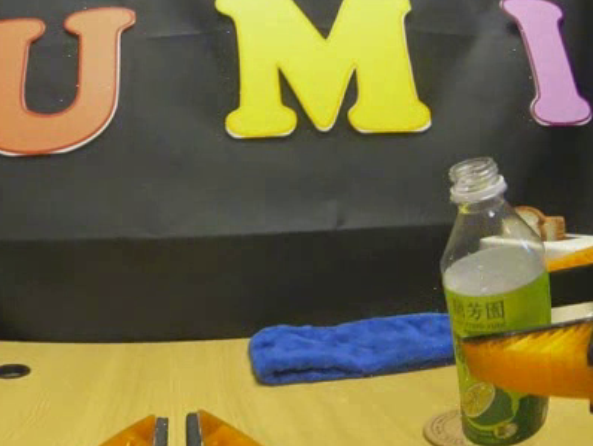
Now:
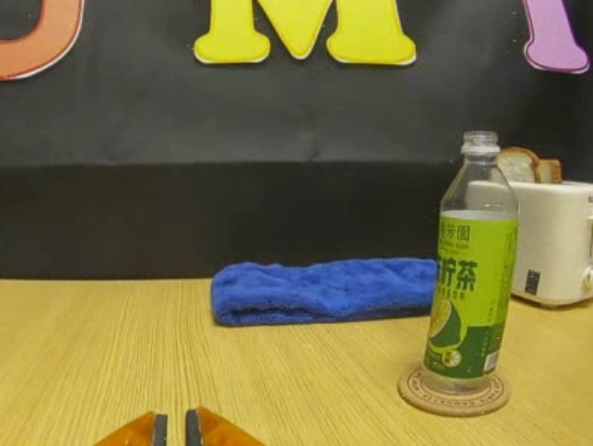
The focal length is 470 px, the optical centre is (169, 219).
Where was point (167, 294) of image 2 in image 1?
[208, 355]
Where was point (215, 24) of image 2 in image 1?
[245, 98]
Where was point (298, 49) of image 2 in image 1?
[322, 122]
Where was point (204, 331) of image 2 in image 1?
[249, 390]
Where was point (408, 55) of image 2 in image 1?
[424, 122]
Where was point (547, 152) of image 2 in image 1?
[553, 210]
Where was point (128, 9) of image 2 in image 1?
[162, 84]
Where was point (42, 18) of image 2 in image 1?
[79, 91]
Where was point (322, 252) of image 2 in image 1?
[349, 310]
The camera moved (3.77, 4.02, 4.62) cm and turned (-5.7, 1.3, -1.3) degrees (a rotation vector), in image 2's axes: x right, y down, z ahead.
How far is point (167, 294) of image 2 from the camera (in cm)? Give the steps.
Match in image 1: (208, 355)
Lens distortion: too large to triangulate
Depth ≈ 56.1 cm
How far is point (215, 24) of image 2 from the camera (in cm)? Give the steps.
Match in image 1: (245, 98)
Lens distortion: too large to triangulate
Depth ≈ 58.6 cm
